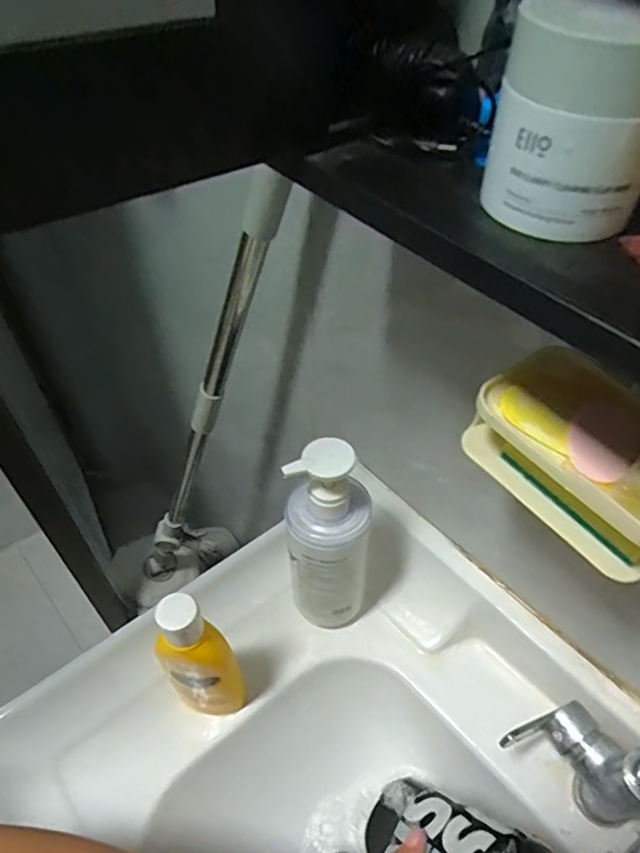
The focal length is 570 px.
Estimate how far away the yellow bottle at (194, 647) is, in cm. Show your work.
Endpoints: (163, 598), (230, 714)
Actual size ≈ 11.6 cm
Size in pixels = √((230 - 163)² + (714 - 598)²) = 134 px
Depth = focal length × actual size / size in pixels = 570 × 11.6 / 134 = 49.3 cm
